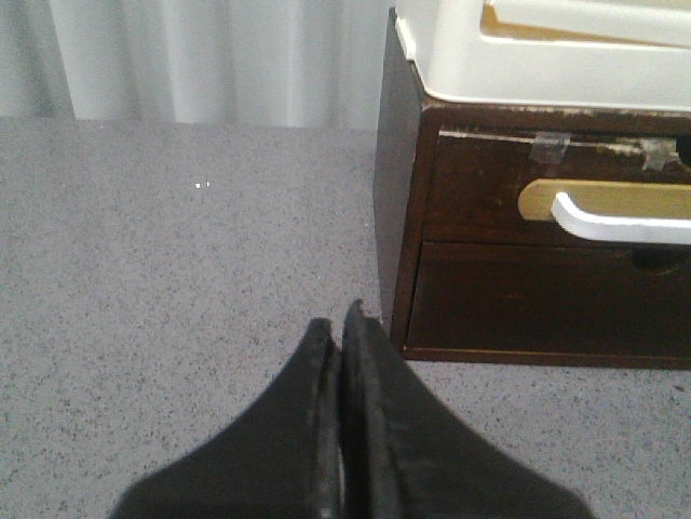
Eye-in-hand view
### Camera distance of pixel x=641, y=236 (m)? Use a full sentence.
Along the camera's viewing axis, pixel x=641, y=236 is 0.299 metres out.

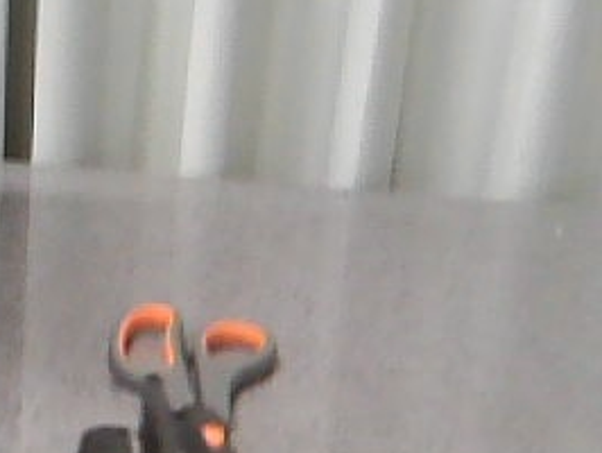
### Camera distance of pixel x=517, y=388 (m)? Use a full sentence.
Along the camera's viewing axis, pixel x=517, y=388 is 0.540 metres out.

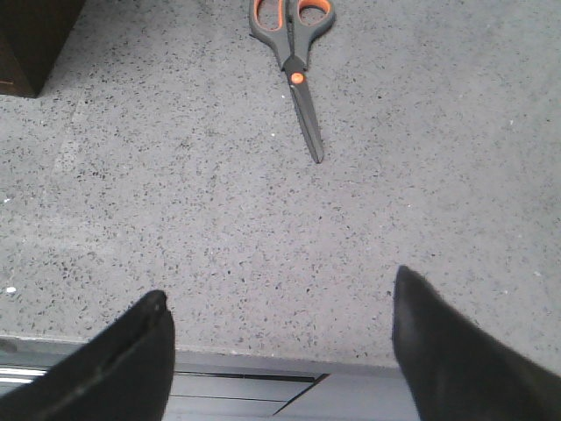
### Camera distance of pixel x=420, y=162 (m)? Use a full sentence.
Along the camera's viewing axis, pixel x=420, y=162 is 0.334 metres out.

